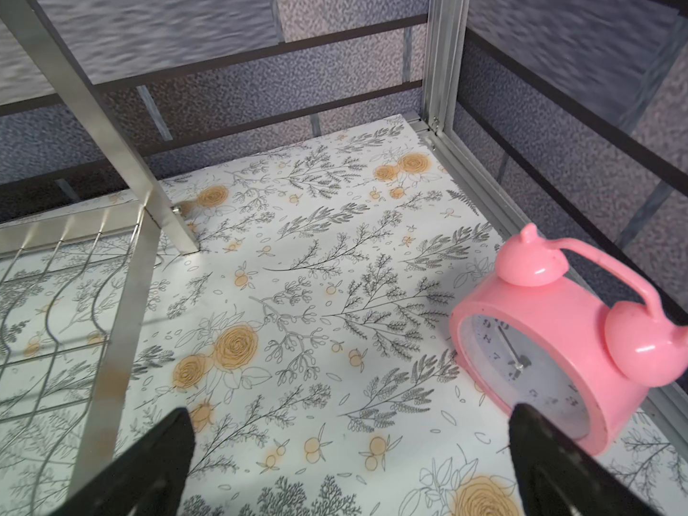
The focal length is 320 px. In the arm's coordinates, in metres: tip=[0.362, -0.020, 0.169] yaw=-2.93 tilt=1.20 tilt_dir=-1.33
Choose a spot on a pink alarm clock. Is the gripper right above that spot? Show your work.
Pink alarm clock: at (569, 349)
Where the gripper would land: (371, 494)
Error right in the picture ≈ 0.104 m
Error up in the picture ≈ 0.044 m
Picture right, in the arm's axes = (cos(yaw), sin(yaw)) = (cos(-2.93), sin(-2.93)) = (-0.978, -0.210)
Picture up, in the arm's axes = (-sin(yaw), cos(yaw)) = (0.210, -0.978)
Move = error right × picture right + error up × picture up = 0.104 × (-0.978, -0.210) + 0.044 × (0.210, -0.978) = (-0.092, -0.065) m
Goal = tip + move = (0.362, -0.020) + (-0.092, -0.065) = (0.270, -0.085) m
Length of the move = √((-0.092)² + (-0.065)²) = 0.113 m
Lined up (within 0.02 m)? 0.113 ≥ 0.02, so no
